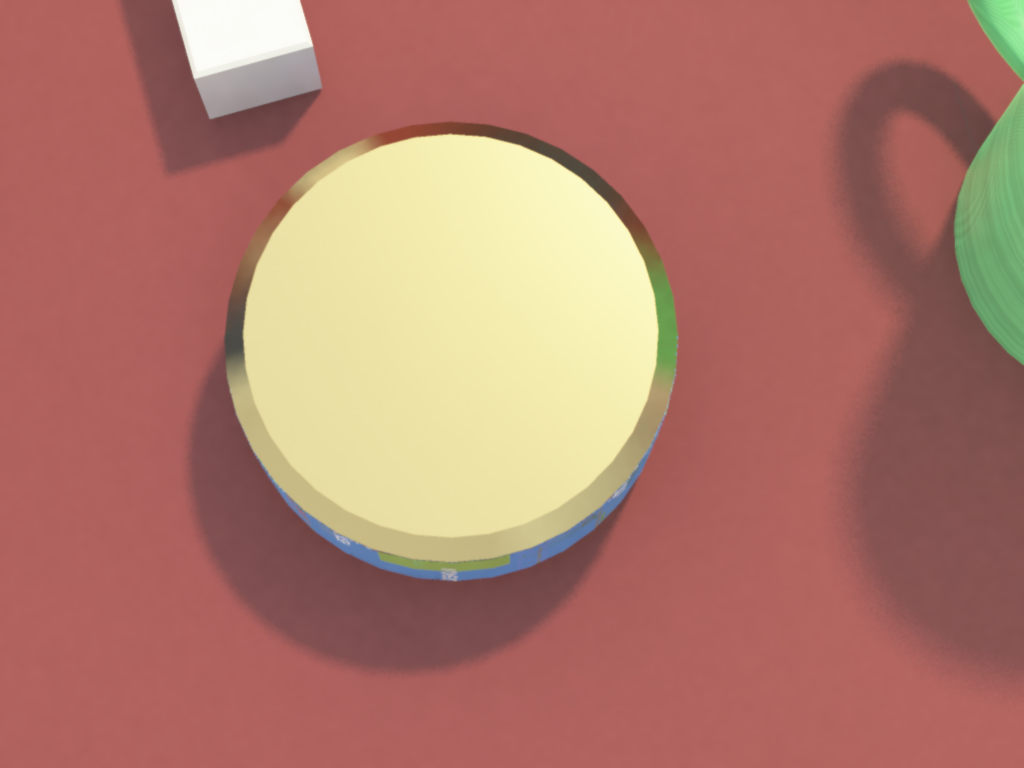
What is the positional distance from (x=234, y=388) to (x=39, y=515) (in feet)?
0.184

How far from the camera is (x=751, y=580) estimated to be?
1.393 feet

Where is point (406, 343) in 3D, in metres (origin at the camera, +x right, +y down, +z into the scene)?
(-0.020, -0.008, 0.399)

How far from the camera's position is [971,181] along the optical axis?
42.9 centimetres

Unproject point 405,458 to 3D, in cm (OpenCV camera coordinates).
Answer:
(-2.0, 1.4, 39.4)

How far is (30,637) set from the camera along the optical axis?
421mm

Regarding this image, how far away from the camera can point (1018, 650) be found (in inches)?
16.61

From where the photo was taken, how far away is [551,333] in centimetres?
39.9

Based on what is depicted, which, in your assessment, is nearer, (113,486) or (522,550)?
(522,550)

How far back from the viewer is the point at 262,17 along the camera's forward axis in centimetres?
42.2

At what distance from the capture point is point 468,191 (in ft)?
1.329

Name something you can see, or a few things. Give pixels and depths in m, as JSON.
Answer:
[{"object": "can", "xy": [451, 349], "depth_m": 0.398}]

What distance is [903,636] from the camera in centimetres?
42.2

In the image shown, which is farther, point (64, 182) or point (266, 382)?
point (64, 182)

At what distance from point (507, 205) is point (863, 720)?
122 millimetres

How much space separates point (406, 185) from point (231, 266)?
2.02 inches

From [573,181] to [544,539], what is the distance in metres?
0.068

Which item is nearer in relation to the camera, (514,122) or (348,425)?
(348,425)
